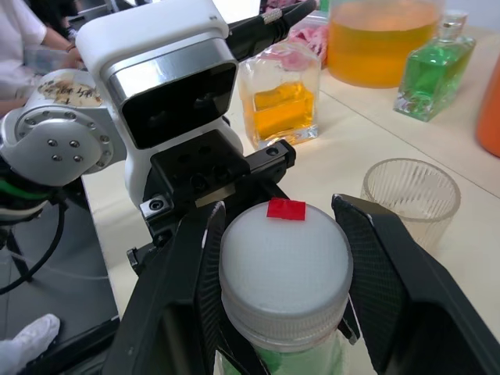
Operator: Before the grasp: does the white cap fit within a 0.02m grip aperture?
Robot: No
Operator: Can you tell me whether the white cap or the small green bottle is closer to the camera?
Robot: The white cap
